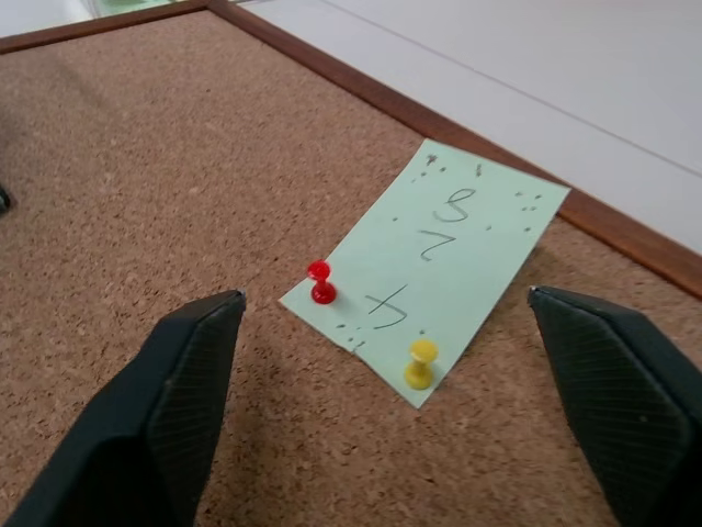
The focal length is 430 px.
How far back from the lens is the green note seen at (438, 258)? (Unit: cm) approx. 13.4 cm
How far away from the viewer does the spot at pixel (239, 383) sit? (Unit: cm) approx. 11.1 cm
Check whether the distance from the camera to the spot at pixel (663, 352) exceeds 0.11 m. no
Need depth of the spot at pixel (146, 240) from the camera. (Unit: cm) approx. 14.4 cm
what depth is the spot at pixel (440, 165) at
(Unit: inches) approx. 5.7 in
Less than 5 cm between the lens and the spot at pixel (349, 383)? no
